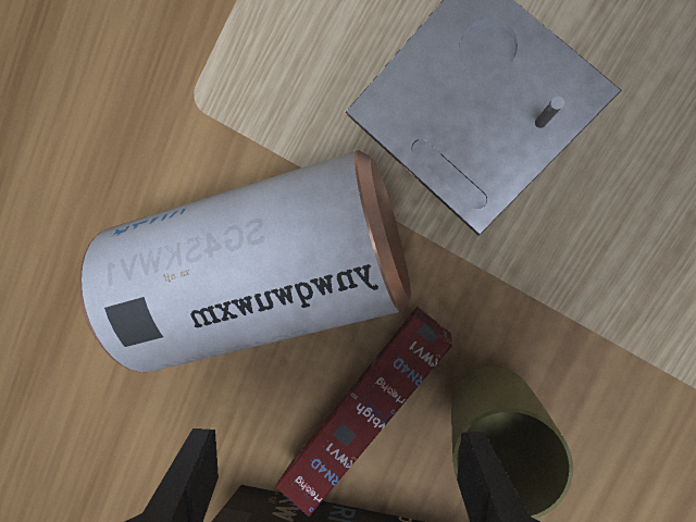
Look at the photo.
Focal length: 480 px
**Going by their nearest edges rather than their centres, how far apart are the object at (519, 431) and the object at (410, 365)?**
1.6 centimeters.

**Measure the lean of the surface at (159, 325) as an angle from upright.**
65°.

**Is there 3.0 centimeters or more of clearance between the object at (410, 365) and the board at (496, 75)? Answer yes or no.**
Yes.

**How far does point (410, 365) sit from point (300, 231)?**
7.7 centimeters.

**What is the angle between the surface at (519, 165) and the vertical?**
90°.

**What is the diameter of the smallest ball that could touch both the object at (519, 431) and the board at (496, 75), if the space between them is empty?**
6.0 centimeters.

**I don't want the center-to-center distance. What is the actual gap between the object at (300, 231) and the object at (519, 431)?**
4.3 centimeters.

